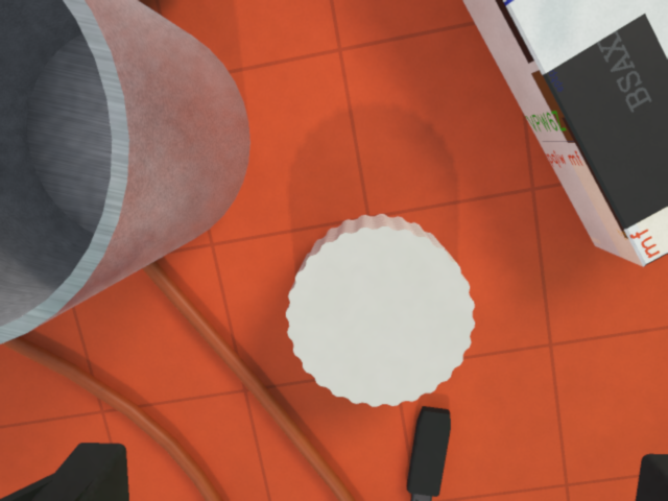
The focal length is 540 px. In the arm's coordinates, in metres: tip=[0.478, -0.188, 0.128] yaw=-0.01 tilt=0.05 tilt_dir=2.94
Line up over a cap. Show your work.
Cap: at (380, 311)
Going straight down, the gripper lands at: (373, 336)
Gap right in the picture ≈ 0.002 m
Gap up in the picture ≈ 0.009 m
Picture right, in the arm's axes = (cos(yaw), sin(yaw)) = (cos(-0.01), sin(-0.01)) = (1.000, -0.010)
Picture up, in the arm's axes = (-sin(yaw), cos(yaw)) = (0.010, 1.000)
Move = gap right · picture right + gap up · picture up = 0.002 · (1.000, -0.010) + 0.009 · (0.010, 1.000) = (0.002, 0.009) m
New position = tip + move = (0.478, -0.188) + (0.002, 0.009) = (0.480, -0.179) m
Length of the move = √(0.002² + 0.009²) = 0.009 m
Lined up to begin with (within 0.02 m)? 0.009 < 0.02, so yes
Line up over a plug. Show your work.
Plug: at (428, 453)
Going straight down, the gripper lands at: (373, 336)
Gap right in the picture ≈ 0.024 m
Gap up in the picture ≈ -0.055 m
Picture right, in the arm's axes = (cos(yaw), sin(yaw)) = (cos(-0.01), sin(-0.01)) = (1.000, -0.010)
Picture up, in the arm's axes = (-sin(yaw), cos(yaw)) = (0.010, 1.000)
Move = gap right · picture right + gap up · picture up = 0.024 · (1.000, -0.010) + (-0.055) · (0.010, 1.000) = (0.023, -0.055) m
New position = tip + move = (0.478, -0.188) + (0.023, -0.055) = (0.501, -0.243) m
Length of the move = √(0.023² + (-0.055)²) = 0.060 m
Lined up to begin with (within 0.02 m)? 0.060 ≥ 0.02, so no
